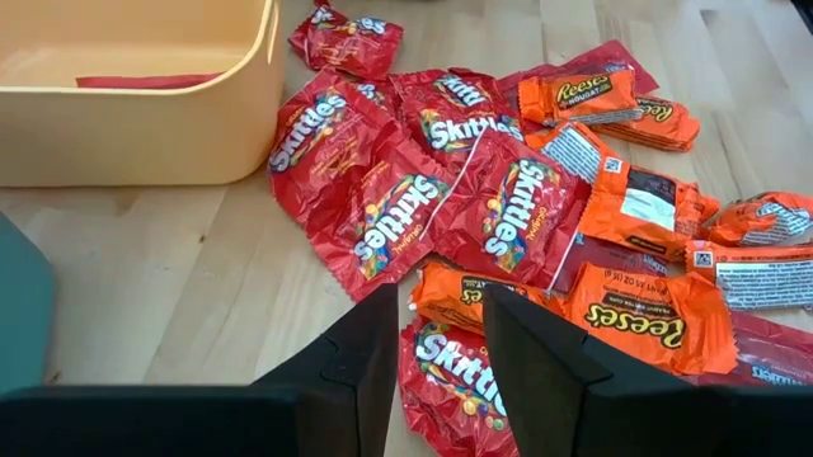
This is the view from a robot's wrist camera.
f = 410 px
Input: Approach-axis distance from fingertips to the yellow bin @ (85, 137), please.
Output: About 8.8 centimeters.
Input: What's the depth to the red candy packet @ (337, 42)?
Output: About 28.7 centimeters.
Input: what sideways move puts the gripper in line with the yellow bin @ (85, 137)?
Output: Left by 15.5 centimeters.
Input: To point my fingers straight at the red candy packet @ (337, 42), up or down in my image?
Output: Up.
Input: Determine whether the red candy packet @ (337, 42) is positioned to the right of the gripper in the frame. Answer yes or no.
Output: No.
